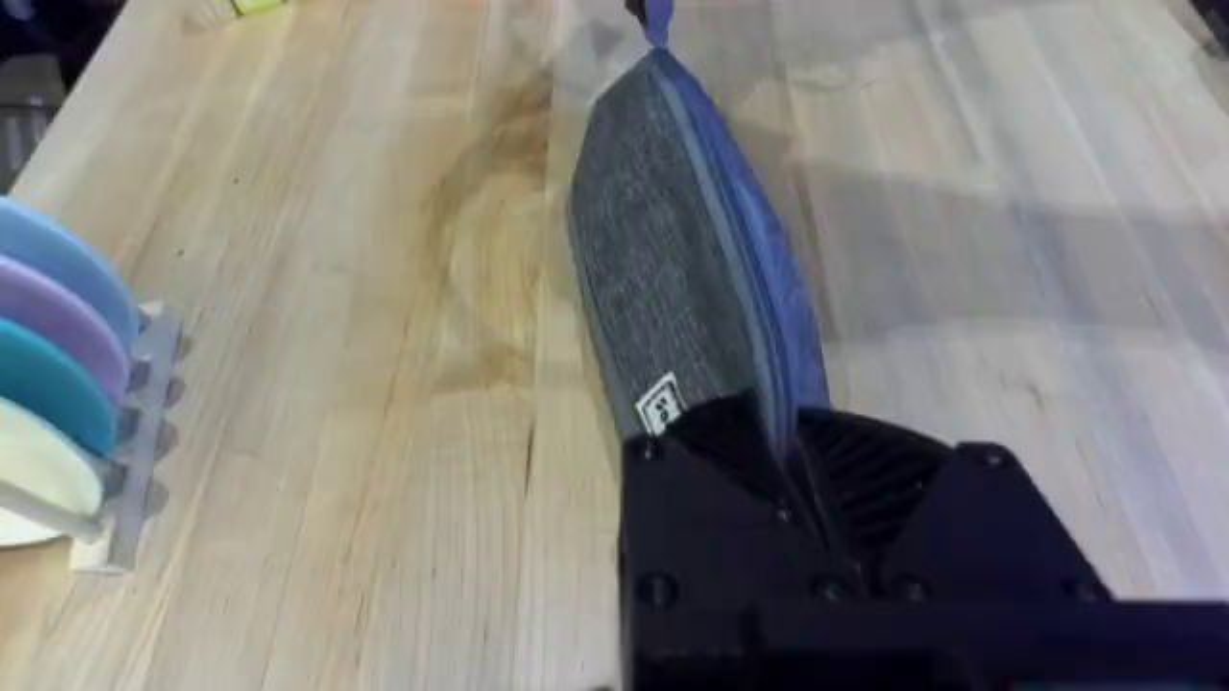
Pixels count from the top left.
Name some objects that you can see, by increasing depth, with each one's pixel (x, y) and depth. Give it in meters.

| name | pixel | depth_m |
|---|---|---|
| colorful plastic plate | [35, 457] | 0.238 |
| colorful plastic plate | [35, 375] | 0.239 |
| colorful plastic plate | [29, 298] | 0.244 |
| colorful plastic plate | [27, 237] | 0.253 |

